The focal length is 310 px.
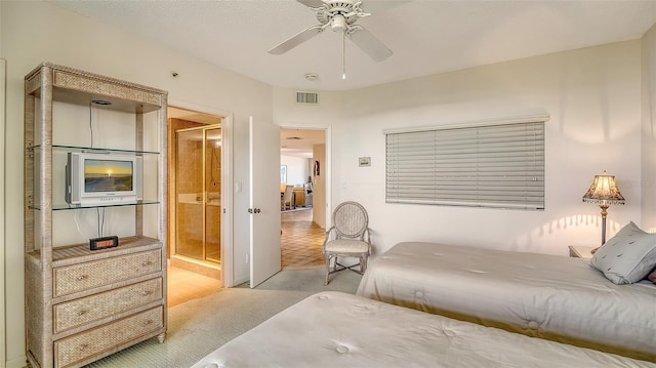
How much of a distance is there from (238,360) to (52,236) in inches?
73.0

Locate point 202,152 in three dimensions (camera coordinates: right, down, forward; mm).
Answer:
(-1832, -464, 4500)

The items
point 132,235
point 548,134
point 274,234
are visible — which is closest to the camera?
point 132,235

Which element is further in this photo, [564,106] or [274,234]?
[274,234]

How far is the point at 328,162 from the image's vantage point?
445 centimetres

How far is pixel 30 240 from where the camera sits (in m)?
2.13

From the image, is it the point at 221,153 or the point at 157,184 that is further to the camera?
the point at 221,153

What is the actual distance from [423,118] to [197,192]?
11.0 ft

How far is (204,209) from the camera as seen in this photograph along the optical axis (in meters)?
4.50

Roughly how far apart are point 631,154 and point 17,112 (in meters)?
5.02

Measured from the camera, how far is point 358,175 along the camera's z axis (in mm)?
4352

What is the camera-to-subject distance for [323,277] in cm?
404

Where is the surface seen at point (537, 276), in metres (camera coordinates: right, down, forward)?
(1.38, 0.61, 2.03)

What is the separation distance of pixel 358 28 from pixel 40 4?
7.51 feet

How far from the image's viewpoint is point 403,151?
4.02 meters

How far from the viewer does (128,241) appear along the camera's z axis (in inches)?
98.2

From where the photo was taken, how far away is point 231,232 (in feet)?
12.1

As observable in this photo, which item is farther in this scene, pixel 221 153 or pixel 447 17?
pixel 221 153

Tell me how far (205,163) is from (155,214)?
5.47 feet

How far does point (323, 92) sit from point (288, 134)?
2898 millimetres

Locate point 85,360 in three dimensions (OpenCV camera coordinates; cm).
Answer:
(-160, 116, 203)

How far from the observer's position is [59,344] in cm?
192

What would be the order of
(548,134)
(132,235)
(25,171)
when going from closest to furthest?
(25,171) → (132,235) → (548,134)
